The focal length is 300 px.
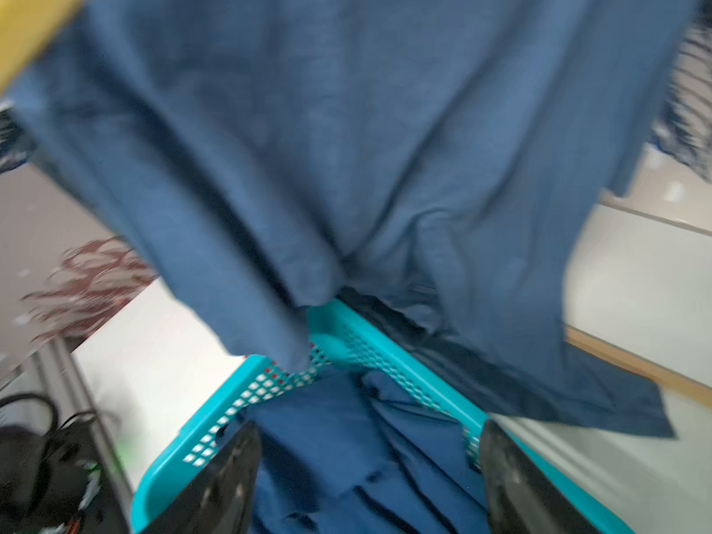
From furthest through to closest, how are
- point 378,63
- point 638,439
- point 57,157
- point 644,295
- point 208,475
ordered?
point 644,295, point 638,439, point 378,63, point 57,157, point 208,475

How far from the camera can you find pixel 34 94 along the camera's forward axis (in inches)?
4.99

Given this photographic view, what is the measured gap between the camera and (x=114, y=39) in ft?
0.423

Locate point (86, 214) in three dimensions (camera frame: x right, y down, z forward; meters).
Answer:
(-0.484, -0.088, 0.556)

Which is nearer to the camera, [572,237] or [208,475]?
[208,475]

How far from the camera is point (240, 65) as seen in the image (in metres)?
0.155

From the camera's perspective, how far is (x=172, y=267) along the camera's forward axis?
0.198 m

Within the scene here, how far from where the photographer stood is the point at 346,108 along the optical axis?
0.635 ft

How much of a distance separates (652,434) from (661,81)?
0.312 meters

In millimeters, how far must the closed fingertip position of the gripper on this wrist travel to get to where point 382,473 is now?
203

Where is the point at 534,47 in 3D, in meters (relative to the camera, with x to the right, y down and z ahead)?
(0.123, -0.141, 0.200)

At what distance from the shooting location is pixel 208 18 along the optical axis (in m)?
0.137

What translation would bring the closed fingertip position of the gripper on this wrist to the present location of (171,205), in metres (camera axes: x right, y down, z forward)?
(-0.102, -0.080, 0.067)

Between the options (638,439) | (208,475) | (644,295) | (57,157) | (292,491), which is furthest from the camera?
(644,295)

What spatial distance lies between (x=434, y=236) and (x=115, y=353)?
575 millimetres

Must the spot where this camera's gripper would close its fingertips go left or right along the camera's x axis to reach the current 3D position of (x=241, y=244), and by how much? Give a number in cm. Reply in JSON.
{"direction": "left", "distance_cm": 7.9}

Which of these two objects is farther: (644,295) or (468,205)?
(644,295)

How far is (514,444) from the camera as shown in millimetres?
82

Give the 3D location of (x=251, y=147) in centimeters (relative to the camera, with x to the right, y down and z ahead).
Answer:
(-6.2, -6.6, 18.0)

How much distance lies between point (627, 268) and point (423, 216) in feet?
1.088

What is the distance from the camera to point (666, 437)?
293 mm

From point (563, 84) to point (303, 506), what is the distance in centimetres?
38.8

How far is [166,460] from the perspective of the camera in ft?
0.985

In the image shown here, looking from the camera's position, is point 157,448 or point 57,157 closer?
point 57,157

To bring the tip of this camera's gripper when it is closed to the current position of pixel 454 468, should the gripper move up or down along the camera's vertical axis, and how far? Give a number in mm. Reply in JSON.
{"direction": "down", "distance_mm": 113}
